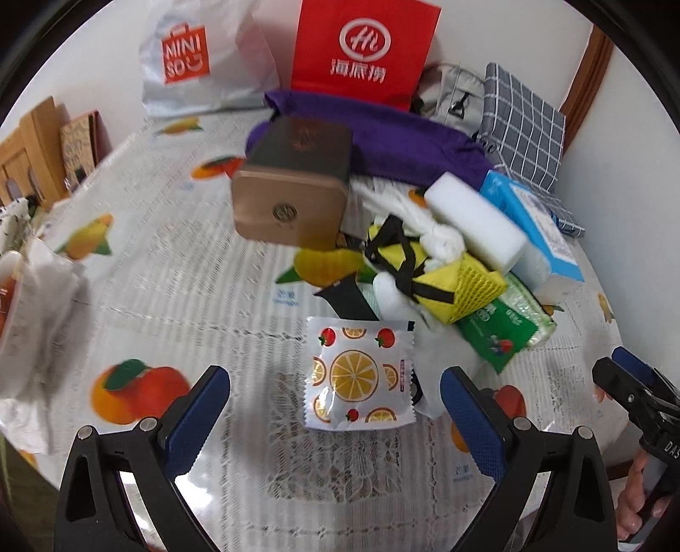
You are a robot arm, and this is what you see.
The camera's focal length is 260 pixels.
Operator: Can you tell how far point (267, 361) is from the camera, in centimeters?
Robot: 15.0 centimeters
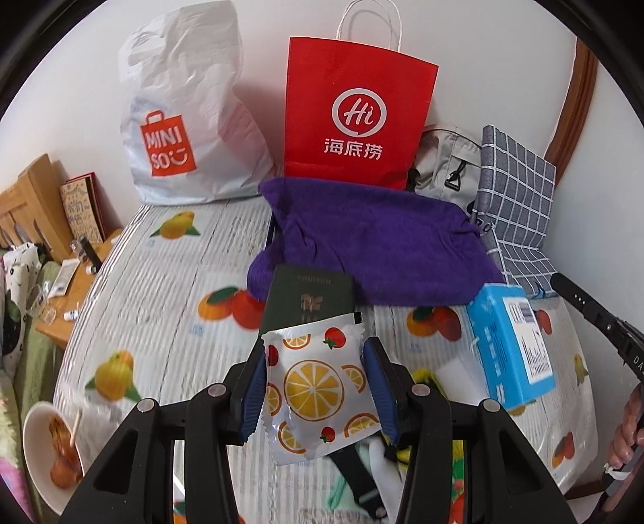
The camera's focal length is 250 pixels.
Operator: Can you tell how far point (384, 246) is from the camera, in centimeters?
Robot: 35.2 centimeters
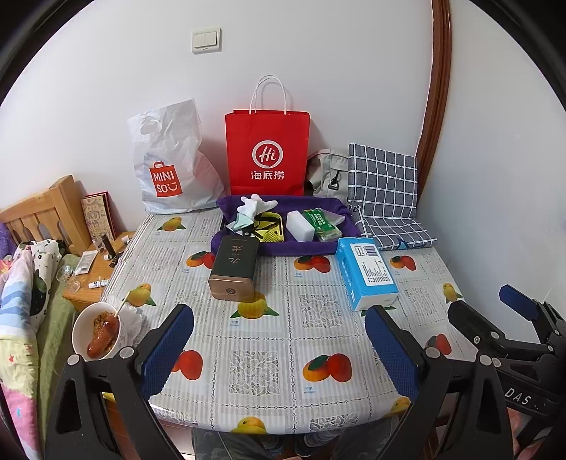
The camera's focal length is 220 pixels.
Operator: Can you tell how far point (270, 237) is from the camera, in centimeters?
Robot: 50.6 centimeters
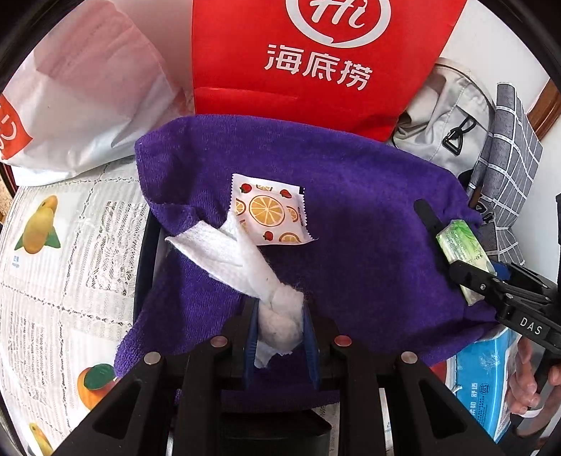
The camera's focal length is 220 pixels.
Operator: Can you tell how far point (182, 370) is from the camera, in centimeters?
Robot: 5.9 centimeters
